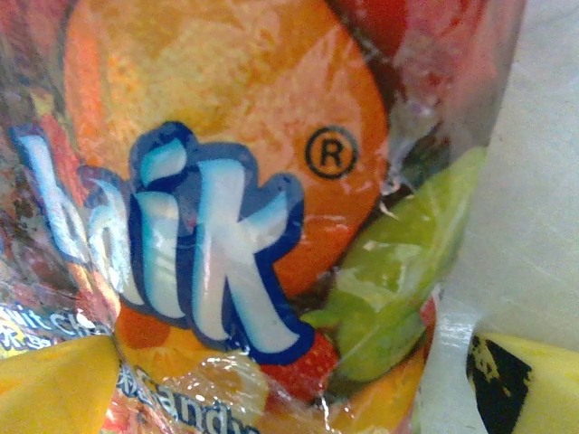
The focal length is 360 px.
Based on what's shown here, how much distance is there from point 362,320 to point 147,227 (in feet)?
0.144

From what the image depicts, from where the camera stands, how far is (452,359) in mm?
94

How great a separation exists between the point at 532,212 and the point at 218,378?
7.4 centimetres

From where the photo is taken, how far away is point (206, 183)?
0.061m

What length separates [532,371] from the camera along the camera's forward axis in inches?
2.74

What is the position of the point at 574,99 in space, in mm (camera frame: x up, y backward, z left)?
(22, -66, -55)

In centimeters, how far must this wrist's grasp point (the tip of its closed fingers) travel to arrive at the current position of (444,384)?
4.4

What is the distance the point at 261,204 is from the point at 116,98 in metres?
0.031

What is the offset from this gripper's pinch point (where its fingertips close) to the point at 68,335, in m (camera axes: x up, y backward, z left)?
(0.002, -0.006, 0.063)

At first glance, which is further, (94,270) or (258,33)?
(94,270)

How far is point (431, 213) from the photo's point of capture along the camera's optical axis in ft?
0.212

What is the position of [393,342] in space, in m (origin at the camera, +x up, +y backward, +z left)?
(-0.025, -0.071, -0.022)

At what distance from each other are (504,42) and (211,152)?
5.7cm

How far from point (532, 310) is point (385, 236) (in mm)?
46

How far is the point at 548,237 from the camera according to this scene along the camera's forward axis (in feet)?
0.247

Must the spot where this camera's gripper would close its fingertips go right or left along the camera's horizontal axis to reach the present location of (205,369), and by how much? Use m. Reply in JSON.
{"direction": "left", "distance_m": 0.018}

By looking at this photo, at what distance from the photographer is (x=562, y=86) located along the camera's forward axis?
6.7 centimetres

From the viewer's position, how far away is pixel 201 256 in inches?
2.53

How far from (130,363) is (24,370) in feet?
0.065

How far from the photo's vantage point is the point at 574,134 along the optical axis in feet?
0.223

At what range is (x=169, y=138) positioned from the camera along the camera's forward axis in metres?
0.060

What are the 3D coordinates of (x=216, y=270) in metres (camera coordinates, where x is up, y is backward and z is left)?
(-0.010, -0.065, 0.012)

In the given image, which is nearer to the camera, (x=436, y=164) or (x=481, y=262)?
(x=436, y=164)

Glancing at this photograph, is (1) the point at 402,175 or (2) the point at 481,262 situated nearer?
(1) the point at 402,175
